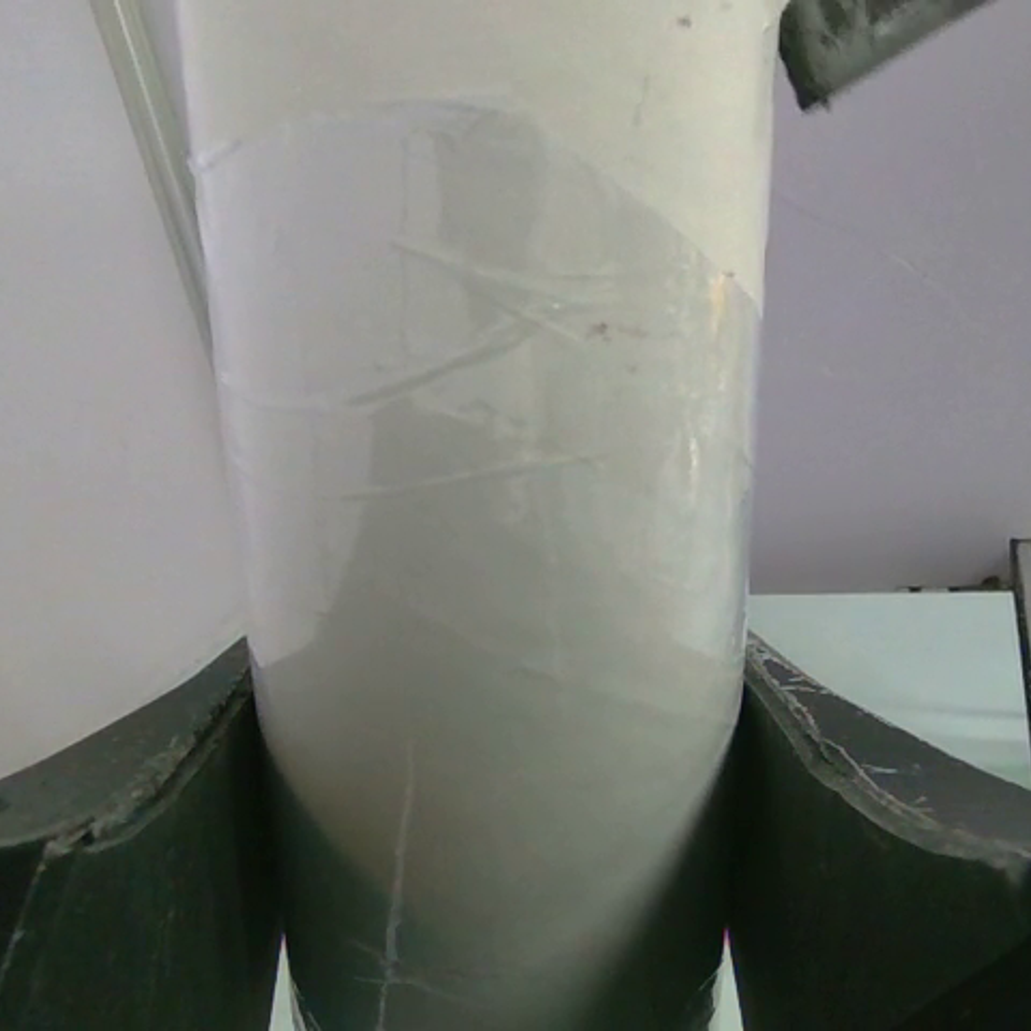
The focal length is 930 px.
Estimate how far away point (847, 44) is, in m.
0.105
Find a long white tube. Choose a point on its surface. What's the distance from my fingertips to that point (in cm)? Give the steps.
Where the fingertips would meet: pixel (515, 628), depth ~ 14.9 cm
Long white tube: pixel (482, 166), depth ~ 7.3 cm
Forward = object depth - fingertip depth = 7.3 - 14.9 = -7.6 cm
Right of the fingertips ~ -0.1 cm
Down from the fingertips ~ -4.5 cm
Distance = sqrt(forward**2 + right**2 + down**2) = sqrt((-7.6)**2 + (-0.1)**2 + (-4.5)**2) = 8.8 cm
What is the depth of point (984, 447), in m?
0.732
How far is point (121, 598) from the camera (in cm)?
84.1
